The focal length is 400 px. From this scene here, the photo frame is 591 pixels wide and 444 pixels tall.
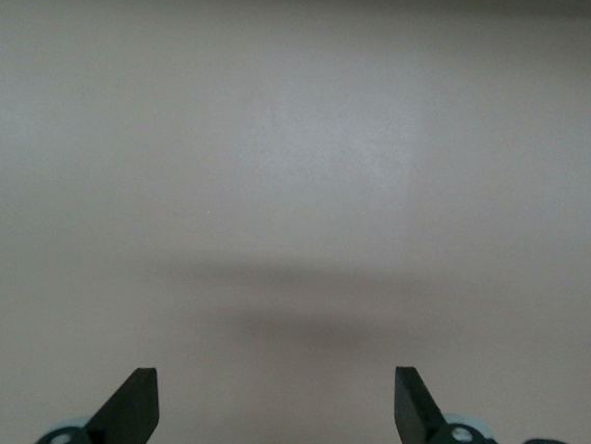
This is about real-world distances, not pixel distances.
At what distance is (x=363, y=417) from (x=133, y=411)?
513mm

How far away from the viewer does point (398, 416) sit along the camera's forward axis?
0.477 ft

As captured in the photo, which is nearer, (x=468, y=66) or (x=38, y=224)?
(x=468, y=66)

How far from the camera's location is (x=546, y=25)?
511 mm

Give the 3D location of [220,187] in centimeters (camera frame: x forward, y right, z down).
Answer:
(55.6, -10.2, -4.7)

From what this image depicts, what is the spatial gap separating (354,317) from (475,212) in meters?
0.217

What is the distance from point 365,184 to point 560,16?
32.9cm

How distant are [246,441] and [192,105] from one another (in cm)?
48.5

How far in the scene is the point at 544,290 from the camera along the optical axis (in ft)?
1.766

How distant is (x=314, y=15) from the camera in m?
0.529

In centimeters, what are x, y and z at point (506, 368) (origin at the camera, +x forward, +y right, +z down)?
(55.0, 29.4, 20.4)

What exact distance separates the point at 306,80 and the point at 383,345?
0.378 m

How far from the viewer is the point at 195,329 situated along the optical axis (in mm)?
575

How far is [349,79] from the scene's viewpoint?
1.747 ft

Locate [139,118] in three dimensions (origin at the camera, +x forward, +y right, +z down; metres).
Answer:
(0.555, -0.214, -0.143)

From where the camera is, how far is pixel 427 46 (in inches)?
20.56

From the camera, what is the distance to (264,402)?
578mm

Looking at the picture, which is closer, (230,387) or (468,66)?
(468,66)

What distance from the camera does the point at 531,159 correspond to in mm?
525

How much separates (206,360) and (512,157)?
1.662 ft
